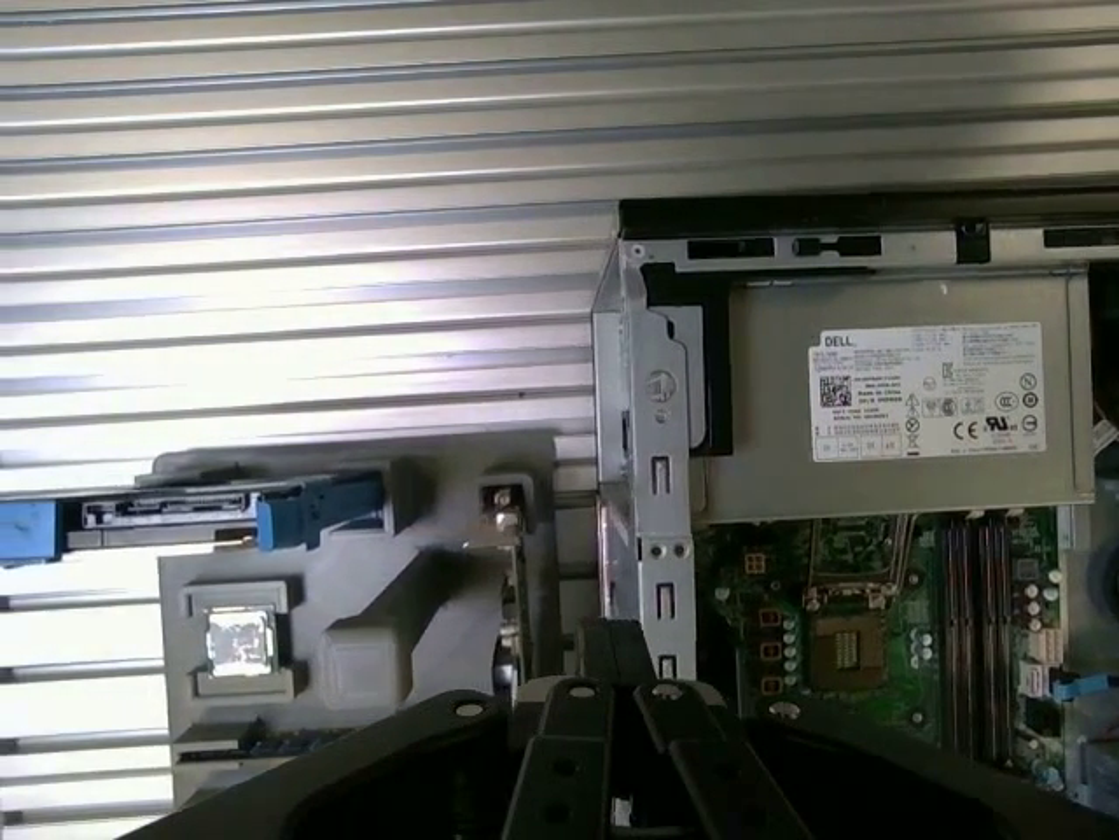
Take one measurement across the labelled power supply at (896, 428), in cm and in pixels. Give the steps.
Actual span ≈ 7.5 cm
Edge pixels: (888, 281), (901, 511)
Apparent span = √((901 − 888)² + (511 − 281)²) = 230 px
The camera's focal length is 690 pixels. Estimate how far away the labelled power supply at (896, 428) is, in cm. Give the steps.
Distance from the camera = focal length × actual span / apparent span = 690 × 7.5 / 230 = 22.5 cm
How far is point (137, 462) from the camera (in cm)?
37.9
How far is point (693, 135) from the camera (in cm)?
37.9
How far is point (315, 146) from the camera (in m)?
0.378
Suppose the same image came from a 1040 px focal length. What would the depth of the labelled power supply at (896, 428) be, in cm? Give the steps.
Distance from the camera = focal length × actual span / apparent span = 1040 × 7.5 / 230 = 33.9 cm
